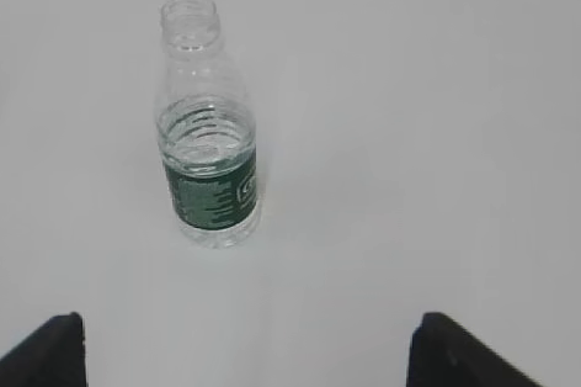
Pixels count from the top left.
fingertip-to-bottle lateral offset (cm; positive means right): -1.6
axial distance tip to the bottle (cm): 23.4
